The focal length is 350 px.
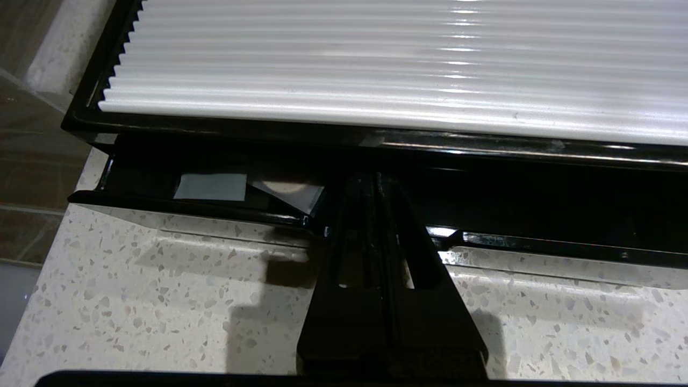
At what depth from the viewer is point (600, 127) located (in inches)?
3.71

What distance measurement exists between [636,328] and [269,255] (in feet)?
0.505

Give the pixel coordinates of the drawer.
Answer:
(188, 207)

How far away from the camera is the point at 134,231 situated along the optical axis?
6.80 inches

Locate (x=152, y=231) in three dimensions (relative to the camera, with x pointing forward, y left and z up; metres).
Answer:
(0.171, 0.094, -0.016)

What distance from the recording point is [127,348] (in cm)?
15.5

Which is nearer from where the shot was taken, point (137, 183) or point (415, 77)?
point (415, 77)

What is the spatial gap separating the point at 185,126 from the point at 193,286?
83 millimetres

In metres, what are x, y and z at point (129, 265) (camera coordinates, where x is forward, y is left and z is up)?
(0.167, 0.103, -0.032)

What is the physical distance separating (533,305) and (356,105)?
11.0cm

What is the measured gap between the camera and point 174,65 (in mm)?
118

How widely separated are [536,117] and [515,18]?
36 mm

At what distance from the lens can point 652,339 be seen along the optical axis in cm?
13.7

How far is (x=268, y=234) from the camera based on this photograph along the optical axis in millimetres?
133

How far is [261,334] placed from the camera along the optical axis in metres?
0.151

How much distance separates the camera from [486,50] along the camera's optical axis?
4.17 inches

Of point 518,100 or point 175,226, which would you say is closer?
point 518,100

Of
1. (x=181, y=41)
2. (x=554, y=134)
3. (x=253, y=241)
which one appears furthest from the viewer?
(x=253, y=241)
